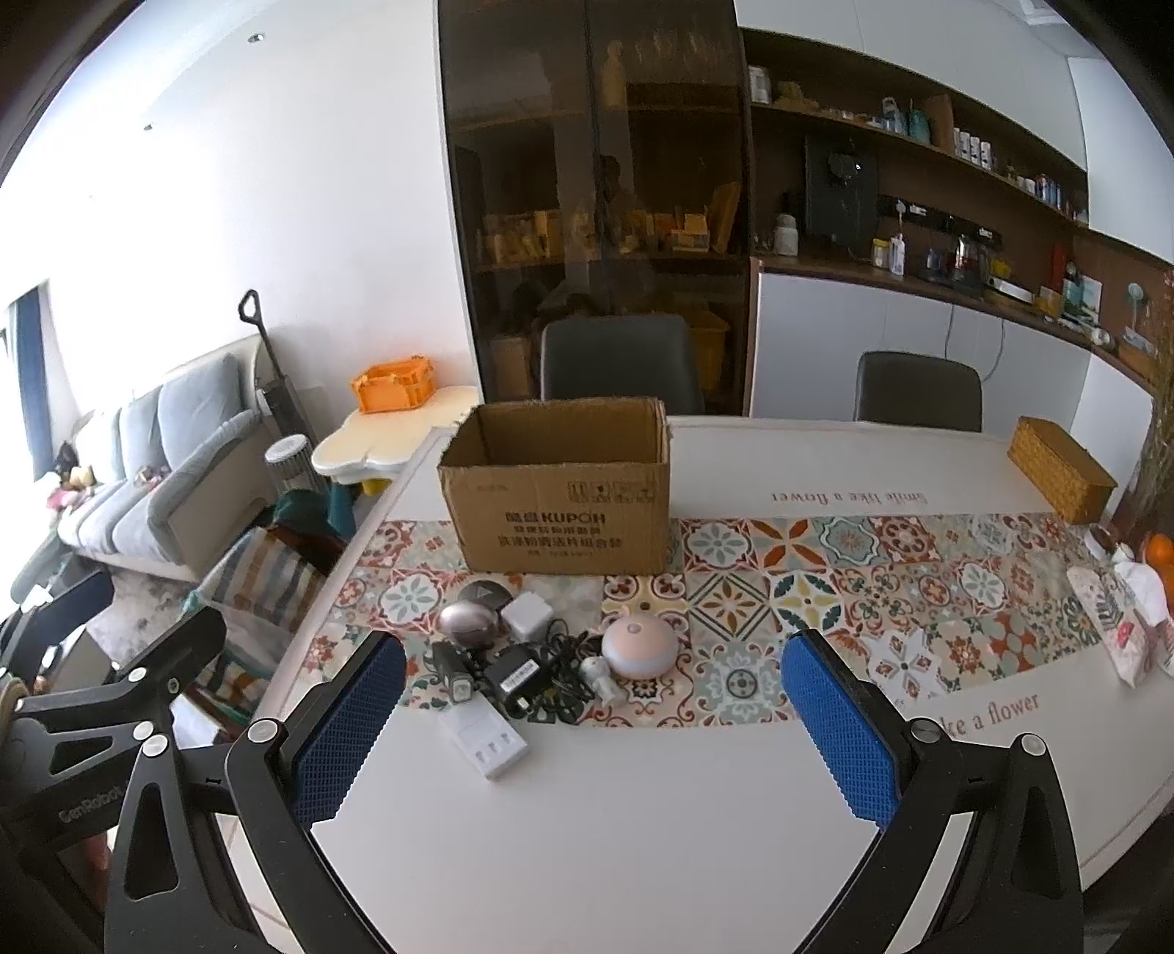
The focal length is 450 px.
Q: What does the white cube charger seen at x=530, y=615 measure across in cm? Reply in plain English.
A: The width across the white cube charger seen at x=530, y=615 works out to 4.7 centimeters.
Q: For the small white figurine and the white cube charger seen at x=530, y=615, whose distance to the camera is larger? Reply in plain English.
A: In this photo, of the small white figurine and the white cube charger seen at x=530, y=615, the more distant one is the white cube charger.
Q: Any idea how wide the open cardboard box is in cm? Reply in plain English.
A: The open cardboard box is roughly 22.5 centimeters across.
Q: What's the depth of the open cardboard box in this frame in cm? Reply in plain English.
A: In camera coordinates, the open cardboard box has a depth of 42.6 centimeters.
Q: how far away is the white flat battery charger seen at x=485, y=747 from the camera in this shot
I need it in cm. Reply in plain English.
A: In camera coordinates, the white flat battery charger seen at x=485, y=747 has a depth of 32.9 centimeters.
